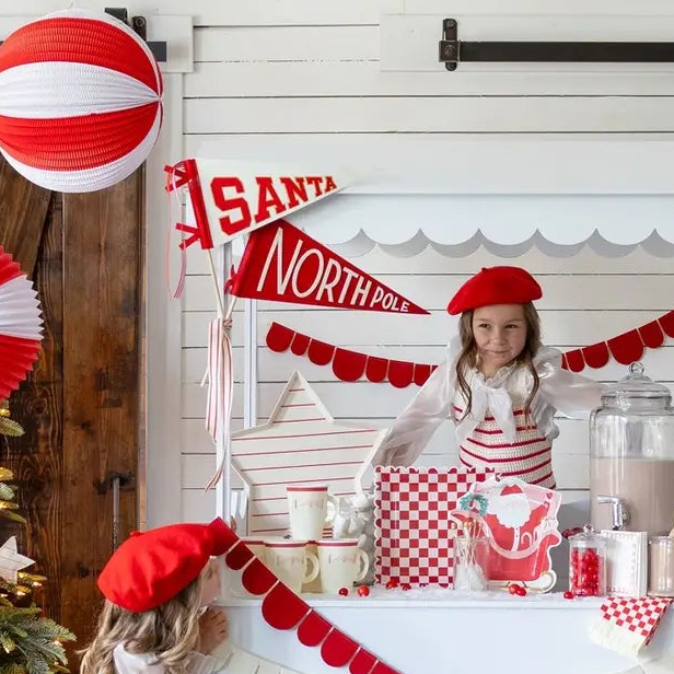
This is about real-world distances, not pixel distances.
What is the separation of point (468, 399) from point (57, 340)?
1.26 meters

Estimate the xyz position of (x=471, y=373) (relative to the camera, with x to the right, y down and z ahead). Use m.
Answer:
(0.32, 0.09, 3.92)

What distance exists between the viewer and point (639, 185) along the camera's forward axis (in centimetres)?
331

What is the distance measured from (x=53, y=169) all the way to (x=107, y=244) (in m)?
1.26

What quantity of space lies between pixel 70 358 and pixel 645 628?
6.46ft

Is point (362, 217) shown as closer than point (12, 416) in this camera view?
Yes

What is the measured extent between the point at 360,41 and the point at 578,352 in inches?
41.7

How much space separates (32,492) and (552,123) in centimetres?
173

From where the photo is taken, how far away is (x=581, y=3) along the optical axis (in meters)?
4.49

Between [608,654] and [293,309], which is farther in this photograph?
[293,309]

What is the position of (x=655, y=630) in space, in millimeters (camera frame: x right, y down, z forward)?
(637, 588, 3228)

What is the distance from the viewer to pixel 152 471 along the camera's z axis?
454 centimetres

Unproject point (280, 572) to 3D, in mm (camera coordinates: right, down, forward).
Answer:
(-114, 482, 3352)

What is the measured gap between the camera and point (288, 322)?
4485 millimetres

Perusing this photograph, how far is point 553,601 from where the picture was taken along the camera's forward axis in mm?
3278

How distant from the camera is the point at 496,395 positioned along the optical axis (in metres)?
3.87

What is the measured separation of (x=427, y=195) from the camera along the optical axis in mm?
3365

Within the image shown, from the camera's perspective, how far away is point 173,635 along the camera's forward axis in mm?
3193

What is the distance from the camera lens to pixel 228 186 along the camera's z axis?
3371 mm

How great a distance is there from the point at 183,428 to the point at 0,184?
0.83 metres

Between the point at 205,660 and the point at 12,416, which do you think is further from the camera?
the point at 12,416
